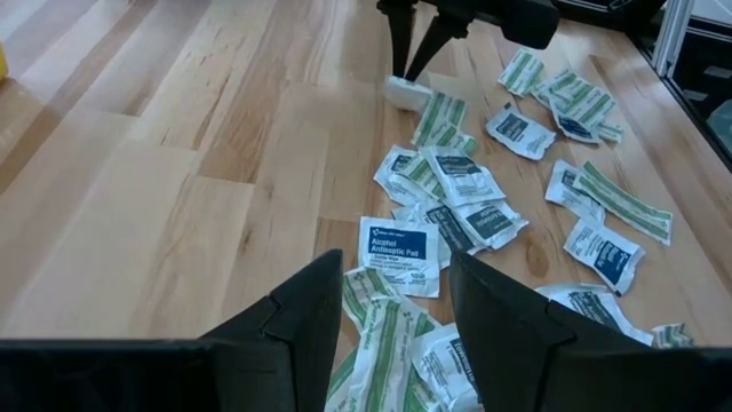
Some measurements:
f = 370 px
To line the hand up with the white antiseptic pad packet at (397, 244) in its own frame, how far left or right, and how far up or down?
0.8 cm to the right and 4.7 cm down
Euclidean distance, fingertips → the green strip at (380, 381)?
approx. 10.0 cm
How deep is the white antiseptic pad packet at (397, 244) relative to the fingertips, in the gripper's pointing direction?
approx. 12.0 cm
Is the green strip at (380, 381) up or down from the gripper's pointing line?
down
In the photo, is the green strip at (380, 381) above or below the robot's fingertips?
below
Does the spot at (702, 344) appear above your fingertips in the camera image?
no
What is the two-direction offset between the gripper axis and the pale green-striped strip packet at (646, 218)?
21.9 cm to the right and 5.5 cm down
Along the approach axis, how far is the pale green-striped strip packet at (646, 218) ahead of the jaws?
approx. 18.6 cm
